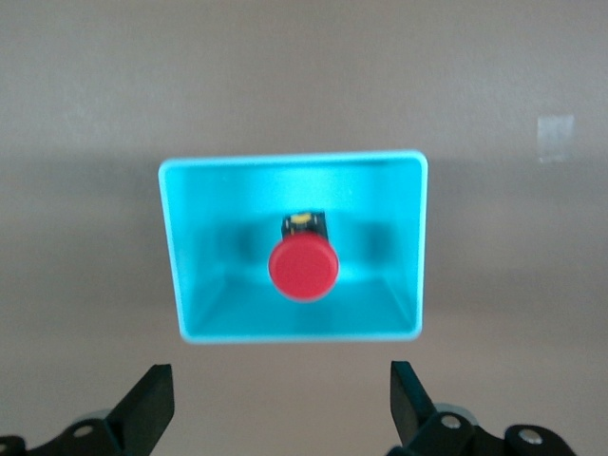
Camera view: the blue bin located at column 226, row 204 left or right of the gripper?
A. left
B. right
A.

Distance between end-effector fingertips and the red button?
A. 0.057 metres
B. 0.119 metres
A.

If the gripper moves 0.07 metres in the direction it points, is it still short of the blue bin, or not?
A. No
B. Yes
B.

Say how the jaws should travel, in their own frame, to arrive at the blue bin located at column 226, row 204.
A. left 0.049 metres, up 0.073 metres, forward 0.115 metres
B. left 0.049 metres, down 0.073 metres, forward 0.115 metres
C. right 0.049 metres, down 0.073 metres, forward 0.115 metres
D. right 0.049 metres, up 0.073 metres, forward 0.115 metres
A.

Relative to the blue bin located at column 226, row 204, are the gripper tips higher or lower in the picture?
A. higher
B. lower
B.

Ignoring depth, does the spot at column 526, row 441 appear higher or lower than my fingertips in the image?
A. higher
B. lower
B.

